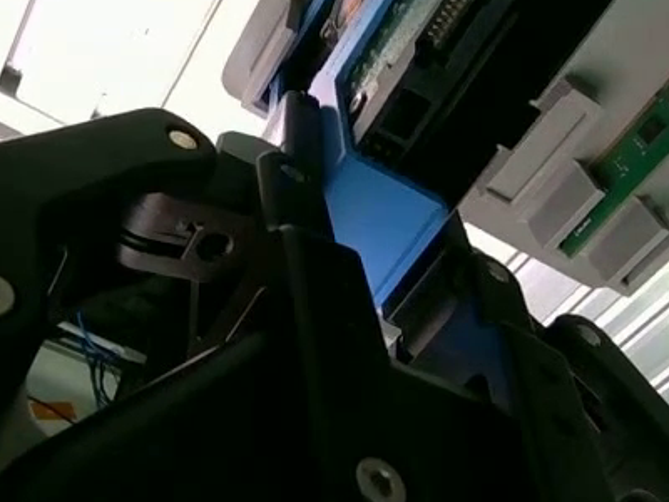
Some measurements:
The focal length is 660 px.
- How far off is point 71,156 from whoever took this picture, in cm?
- 9.2 cm
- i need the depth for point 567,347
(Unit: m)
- 0.120 m
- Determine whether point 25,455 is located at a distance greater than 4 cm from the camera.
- yes
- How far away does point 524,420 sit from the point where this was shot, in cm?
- 8.5 cm
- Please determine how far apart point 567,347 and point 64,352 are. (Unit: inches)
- 50.2 in
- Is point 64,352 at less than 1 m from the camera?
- no
